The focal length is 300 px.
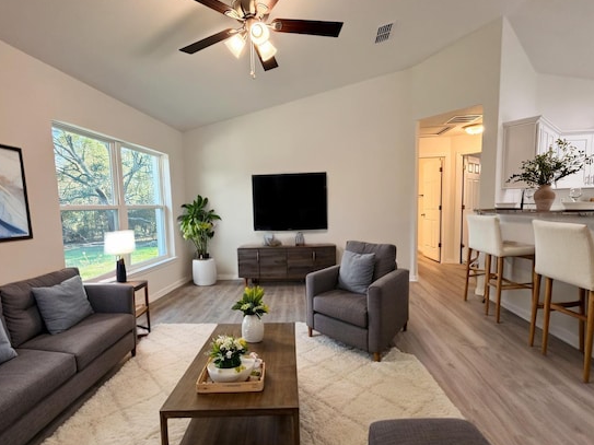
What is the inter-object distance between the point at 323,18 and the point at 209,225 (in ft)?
11.0

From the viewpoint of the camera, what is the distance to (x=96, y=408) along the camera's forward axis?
1.93 m

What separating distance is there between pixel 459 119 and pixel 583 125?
1957 millimetres

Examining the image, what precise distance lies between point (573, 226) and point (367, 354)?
1795 millimetres

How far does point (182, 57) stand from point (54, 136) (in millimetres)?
1457

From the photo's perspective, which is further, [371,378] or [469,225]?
[469,225]

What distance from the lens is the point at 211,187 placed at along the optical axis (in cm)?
527

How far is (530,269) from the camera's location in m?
3.33

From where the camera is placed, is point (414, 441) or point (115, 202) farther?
point (115, 202)

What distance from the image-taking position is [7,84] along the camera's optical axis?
7.50 feet

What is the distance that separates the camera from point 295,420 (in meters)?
1.36

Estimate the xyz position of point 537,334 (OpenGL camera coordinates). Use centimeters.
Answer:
(235, -110, -298)

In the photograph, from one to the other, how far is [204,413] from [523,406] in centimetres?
201

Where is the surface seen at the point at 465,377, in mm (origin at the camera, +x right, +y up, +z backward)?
(1263, -1170, -2262)

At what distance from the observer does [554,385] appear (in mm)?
2154

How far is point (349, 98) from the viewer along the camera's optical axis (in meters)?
5.02

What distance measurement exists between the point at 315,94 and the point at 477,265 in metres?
3.61

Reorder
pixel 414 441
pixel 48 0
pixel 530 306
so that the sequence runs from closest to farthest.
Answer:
pixel 414 441 < pixel 48 0 < pixel 530 306

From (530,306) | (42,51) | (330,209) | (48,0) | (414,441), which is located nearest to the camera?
(414,441)

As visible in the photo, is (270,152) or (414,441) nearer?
(414,441)

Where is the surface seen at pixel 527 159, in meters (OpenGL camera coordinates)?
(2.78, 0.76, -3.72)

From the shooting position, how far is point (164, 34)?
265 cm

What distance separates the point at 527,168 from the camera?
334cm
